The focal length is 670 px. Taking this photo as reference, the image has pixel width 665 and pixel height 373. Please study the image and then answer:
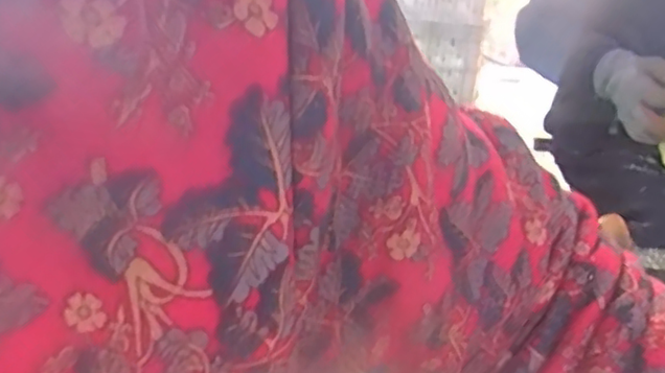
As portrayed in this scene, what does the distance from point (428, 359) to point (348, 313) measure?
0.154 feet

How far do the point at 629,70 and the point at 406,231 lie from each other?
0.80 m

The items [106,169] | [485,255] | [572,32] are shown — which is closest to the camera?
[106,169]

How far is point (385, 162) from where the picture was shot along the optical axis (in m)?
0.21

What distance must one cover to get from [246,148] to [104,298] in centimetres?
4.6

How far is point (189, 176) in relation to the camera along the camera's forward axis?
0.15 m

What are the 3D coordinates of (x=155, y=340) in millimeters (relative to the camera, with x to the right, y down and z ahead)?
(-40, 35, 158)

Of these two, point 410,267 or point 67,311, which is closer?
point 67,311

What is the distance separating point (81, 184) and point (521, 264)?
178 mm

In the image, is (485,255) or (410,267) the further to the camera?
(485,255)

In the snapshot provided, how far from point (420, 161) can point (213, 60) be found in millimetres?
86

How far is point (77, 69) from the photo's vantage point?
141 mm

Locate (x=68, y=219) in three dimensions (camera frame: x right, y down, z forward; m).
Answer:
(-0.056, 0.007, 0.151)

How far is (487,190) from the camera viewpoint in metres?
0.26

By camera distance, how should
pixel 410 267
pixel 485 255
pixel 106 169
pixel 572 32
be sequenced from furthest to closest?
pixel 572 32, pixel 485 255, pixel 410 267, pixel 106 169

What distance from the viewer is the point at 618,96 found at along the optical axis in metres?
0.92

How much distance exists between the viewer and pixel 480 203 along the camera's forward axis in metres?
0.26

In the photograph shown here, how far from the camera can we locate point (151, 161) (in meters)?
0.15

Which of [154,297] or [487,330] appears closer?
[154,297]

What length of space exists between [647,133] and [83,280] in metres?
0.89

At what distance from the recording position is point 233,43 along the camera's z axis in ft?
0.49

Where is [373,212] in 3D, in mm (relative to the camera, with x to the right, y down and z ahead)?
(13, 8, 211)

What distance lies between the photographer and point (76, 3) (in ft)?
0.45
